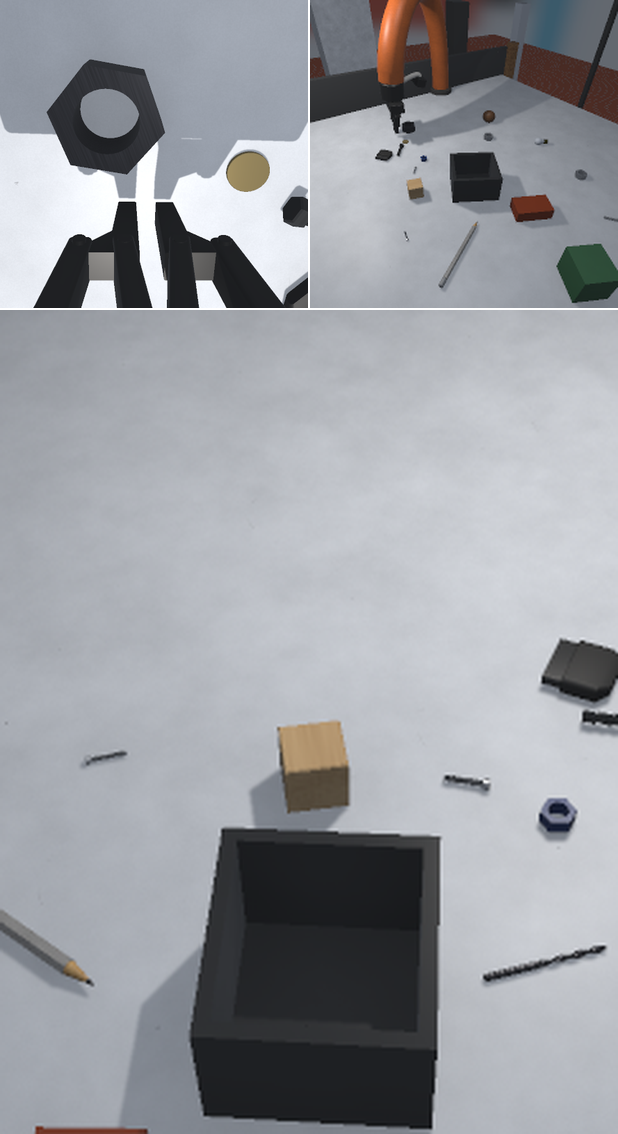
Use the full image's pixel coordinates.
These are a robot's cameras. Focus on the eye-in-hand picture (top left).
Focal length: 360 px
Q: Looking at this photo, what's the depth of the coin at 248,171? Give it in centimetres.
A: The camera is 16.1 centimetres from the coin at 248,171.
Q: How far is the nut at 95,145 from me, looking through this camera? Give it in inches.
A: About 5.5 inches from the camera.
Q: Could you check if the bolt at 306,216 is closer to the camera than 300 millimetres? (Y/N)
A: Y
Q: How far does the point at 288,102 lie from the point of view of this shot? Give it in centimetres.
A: Roughly 15.3 centimetres.
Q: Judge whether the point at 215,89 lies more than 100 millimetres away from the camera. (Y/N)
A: Y
